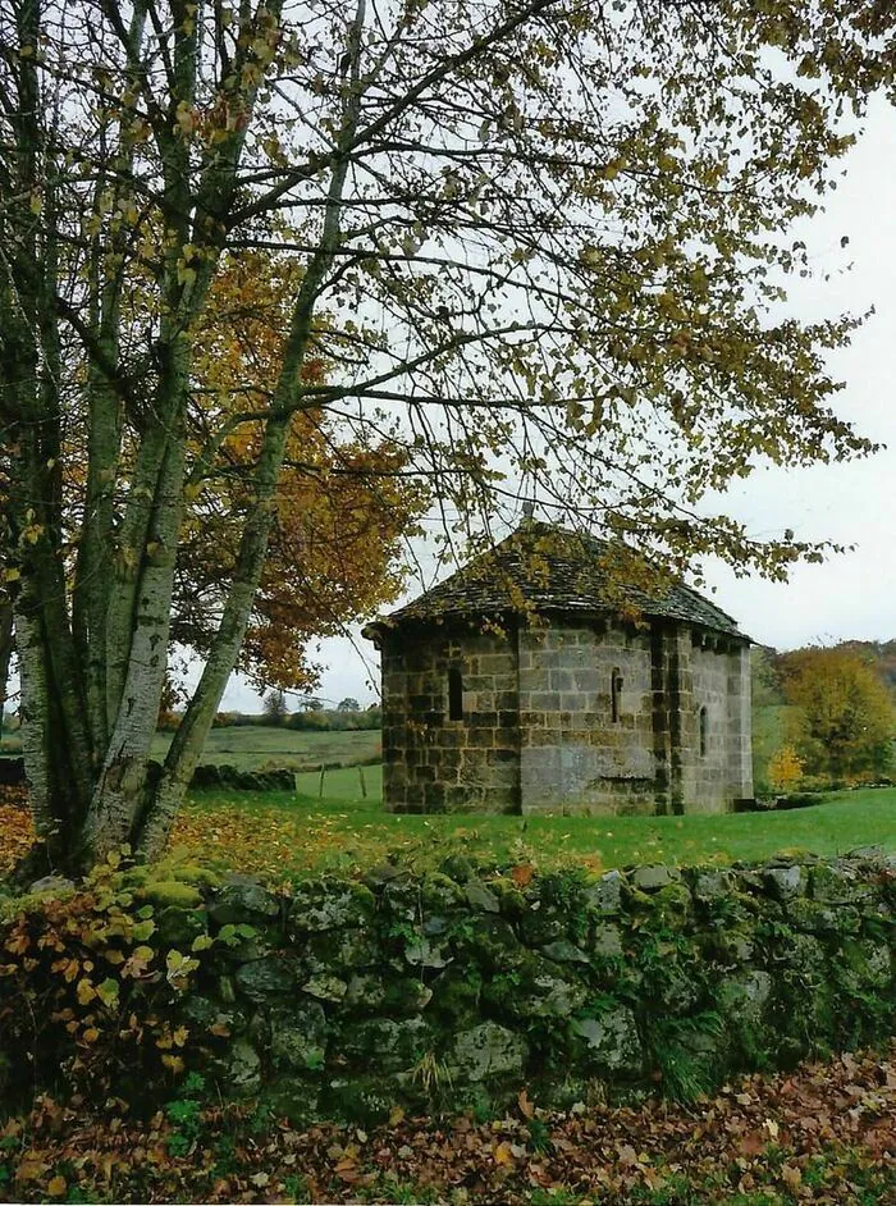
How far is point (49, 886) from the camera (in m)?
6.355
